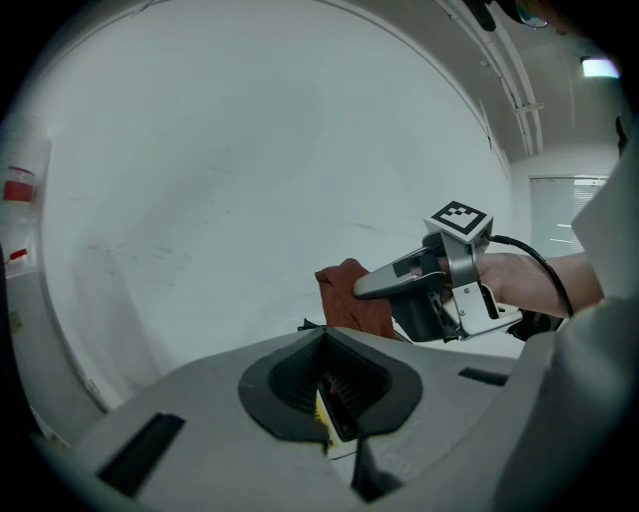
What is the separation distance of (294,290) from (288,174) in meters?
0.24

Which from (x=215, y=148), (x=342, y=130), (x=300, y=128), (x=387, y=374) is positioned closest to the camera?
(x=387, y=374)

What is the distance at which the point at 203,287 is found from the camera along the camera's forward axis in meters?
0.25

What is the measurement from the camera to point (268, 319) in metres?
0.30

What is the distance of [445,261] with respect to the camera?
0.442ft

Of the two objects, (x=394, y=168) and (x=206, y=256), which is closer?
(x=206, y=256)

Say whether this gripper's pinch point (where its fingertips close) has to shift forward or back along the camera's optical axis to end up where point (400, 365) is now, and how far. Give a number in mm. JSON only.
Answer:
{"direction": "back", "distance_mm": 56}

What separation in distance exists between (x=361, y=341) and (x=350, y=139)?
15.58 inches

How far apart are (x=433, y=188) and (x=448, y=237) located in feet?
1.42

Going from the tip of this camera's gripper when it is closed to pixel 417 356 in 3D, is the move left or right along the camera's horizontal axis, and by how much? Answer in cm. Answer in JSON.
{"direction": "right", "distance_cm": 4.0}

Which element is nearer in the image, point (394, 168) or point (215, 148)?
point (215, 148)

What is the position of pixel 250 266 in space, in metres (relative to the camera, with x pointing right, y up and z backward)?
(-0.137, -0.021, -0.276)

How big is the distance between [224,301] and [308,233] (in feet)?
0.72

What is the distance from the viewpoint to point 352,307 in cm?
17.7

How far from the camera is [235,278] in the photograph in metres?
0.27

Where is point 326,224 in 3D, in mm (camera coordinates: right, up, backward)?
(13, 66, -315)

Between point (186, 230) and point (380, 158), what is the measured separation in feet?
1.53

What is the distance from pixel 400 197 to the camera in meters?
0.37

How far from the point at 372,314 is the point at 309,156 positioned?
31.0cm

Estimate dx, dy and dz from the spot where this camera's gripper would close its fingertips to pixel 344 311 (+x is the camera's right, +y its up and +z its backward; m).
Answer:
(0.022, -0.016, -0.069)

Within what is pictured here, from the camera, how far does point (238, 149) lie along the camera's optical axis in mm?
234

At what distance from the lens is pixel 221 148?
22.3 cm

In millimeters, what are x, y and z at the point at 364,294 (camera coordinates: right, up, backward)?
(53, -47, -174)

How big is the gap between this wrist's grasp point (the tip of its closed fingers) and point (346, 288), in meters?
0.09

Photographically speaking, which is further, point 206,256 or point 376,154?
point 376,154

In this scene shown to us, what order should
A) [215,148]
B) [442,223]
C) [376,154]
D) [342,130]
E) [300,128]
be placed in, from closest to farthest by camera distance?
[442,223] < [215,148] < [300,128] < [342,130] < [376,154]

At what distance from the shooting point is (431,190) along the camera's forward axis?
41.3 cm
